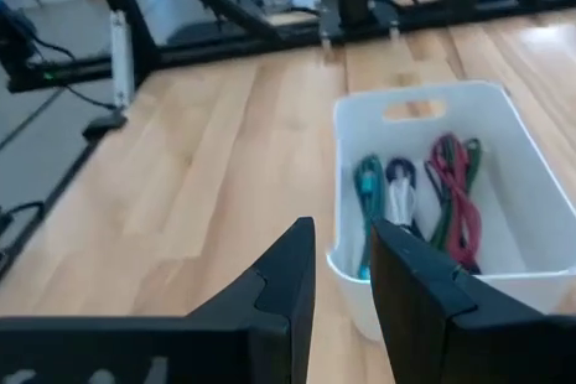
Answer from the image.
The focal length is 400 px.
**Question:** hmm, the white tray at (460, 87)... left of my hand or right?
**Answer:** Pretty sure it's right.

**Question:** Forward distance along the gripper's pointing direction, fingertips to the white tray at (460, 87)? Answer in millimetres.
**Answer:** Close to 240 mm.

